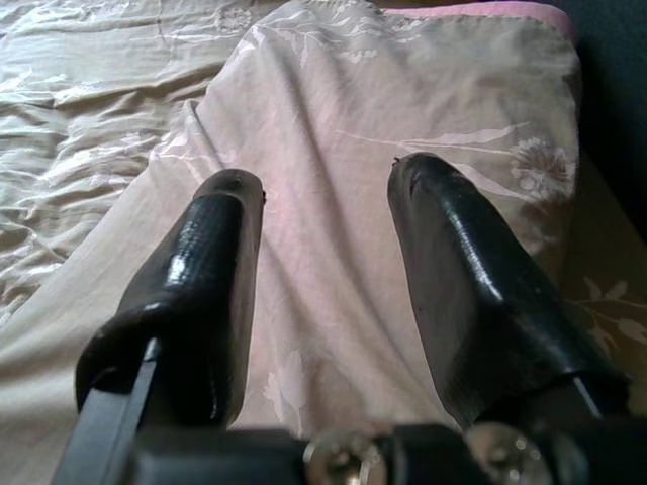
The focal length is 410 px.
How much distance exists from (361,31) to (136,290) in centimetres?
42.7

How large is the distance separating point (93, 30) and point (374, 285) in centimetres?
71.2

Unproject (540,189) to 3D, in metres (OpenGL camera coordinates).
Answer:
(0.155, 0.035, -0.291)

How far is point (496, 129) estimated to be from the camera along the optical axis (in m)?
0.32

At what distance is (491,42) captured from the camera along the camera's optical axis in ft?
1.23

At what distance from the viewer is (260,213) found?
91mm

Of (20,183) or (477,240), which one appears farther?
(20,183)

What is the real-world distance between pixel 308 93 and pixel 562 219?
0.784 feet

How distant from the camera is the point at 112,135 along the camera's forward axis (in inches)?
21.54

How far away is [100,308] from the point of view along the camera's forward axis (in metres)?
0.27

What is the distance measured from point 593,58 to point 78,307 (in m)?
0.53

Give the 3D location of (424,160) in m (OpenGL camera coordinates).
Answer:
(0.021, 0.017, -0.086)

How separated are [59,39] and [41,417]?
683 millimetres

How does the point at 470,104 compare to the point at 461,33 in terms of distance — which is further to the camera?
the point at 461,33

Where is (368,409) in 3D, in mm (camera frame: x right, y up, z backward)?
(23, -87, -208)

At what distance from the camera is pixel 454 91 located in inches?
13.77

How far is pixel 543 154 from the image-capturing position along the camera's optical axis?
0.31 meters

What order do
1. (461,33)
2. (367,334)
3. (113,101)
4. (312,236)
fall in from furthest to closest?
(113,101) > (461,33) > (312,236) > (367,334)

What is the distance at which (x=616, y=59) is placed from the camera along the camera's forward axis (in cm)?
40.0

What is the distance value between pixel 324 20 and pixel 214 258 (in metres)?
0.45

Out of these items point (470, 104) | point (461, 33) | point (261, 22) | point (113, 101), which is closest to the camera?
point (470, 104)

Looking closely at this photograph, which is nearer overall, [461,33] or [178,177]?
[178,177]

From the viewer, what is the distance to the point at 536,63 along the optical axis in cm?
35.5
